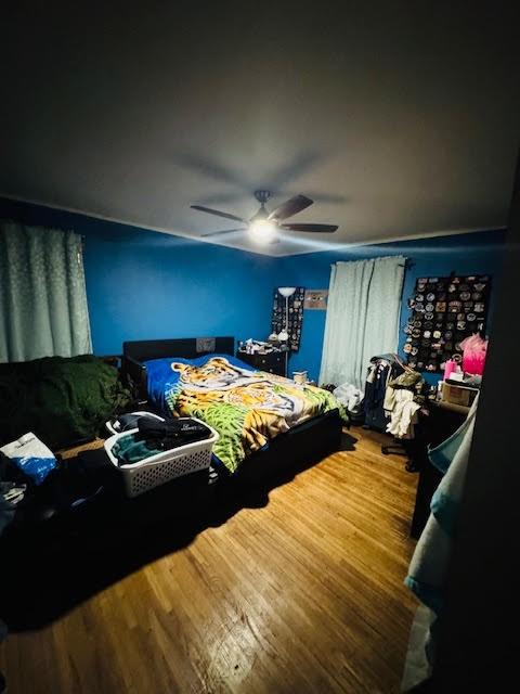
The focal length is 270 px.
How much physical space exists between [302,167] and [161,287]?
2617 mm

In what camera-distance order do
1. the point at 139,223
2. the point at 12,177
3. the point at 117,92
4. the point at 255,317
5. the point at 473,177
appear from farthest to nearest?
1. the point at 255,317
2. the point at 139,223
3. the point at 12,177
4. the point at 473,177
5. the point at 117,92

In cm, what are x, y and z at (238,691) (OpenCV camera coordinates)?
(-8, 137, 108)

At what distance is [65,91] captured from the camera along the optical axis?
1.33 metres

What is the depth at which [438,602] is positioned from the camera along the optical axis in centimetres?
79

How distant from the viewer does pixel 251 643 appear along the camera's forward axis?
124 cm

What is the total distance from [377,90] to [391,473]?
2.85 m

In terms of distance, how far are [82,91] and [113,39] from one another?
1.28ft

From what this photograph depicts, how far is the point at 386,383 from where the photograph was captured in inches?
125

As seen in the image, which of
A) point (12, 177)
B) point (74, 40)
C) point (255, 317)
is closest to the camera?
point (74, 40)

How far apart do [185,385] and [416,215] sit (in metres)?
2.94

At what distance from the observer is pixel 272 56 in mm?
1115

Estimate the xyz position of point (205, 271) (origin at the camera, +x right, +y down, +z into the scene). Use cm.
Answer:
(-86, -118, 427)

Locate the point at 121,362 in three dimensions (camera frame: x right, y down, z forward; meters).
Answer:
(-1.84, 0.21, 3.61)

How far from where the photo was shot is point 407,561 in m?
1.67

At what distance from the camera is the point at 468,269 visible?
3.06 m

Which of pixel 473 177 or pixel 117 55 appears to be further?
pixel 473 177

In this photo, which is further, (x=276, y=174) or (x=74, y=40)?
(x=276, y=174)

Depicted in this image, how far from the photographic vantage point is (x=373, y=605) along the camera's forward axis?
1.42 m

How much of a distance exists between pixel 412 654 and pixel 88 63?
2.72 m

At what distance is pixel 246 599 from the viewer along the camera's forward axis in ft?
4.68

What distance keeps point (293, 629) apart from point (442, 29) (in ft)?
8.33
